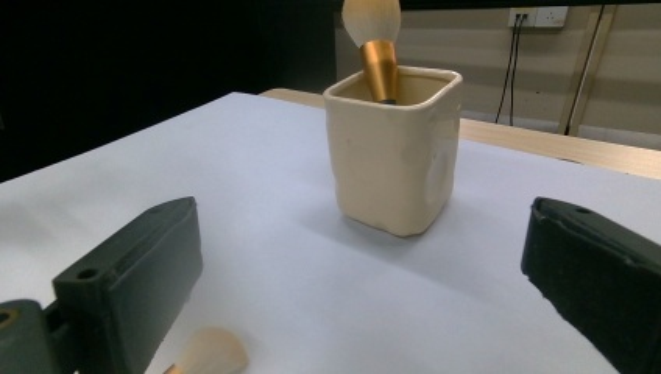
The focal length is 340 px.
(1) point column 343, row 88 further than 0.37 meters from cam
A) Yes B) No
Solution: B) No
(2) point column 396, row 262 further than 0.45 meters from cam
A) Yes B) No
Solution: B) No
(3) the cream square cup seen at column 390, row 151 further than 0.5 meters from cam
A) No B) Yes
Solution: A) No
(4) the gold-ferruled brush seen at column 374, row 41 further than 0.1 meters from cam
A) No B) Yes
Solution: B) Yes
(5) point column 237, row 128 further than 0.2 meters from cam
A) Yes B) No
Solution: A) Yes
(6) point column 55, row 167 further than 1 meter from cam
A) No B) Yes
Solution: A) No
